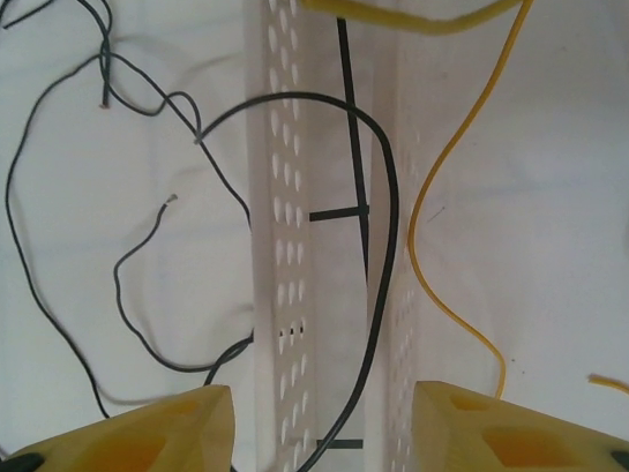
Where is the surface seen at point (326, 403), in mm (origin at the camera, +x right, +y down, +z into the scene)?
(5, 71, 194)

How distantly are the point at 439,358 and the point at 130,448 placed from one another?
141 millimetres

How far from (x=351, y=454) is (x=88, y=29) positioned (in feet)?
0.798

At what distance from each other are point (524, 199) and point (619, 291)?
0.048 m

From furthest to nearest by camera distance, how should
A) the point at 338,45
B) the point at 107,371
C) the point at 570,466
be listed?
the point at 107,371, the point at 338,45, the point at 570,466

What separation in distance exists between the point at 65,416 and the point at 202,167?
0.145m

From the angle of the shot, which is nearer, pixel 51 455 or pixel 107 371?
pixel 51 455

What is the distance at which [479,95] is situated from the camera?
7.27 inches

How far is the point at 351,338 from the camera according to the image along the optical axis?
19.4cm

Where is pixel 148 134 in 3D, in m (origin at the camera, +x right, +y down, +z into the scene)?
(-0.082, -0.050, 0.223)

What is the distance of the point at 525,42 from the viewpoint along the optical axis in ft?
0.593

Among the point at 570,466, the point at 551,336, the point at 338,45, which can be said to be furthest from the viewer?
the point at 338,45

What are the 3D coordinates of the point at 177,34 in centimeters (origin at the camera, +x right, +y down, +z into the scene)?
(-6.7, -9.8, 22.1)

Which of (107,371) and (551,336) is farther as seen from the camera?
(107,371)

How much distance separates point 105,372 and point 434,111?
7.79 inches

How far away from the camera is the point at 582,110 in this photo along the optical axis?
17.5 cm

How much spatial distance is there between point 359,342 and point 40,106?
206mm

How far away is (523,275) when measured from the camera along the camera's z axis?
0.178m

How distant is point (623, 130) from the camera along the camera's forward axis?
0.561 ft

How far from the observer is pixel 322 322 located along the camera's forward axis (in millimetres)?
196

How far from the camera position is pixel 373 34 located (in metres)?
0.199

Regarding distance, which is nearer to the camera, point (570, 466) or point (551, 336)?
point (570, 466)

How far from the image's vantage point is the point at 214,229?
212 mm
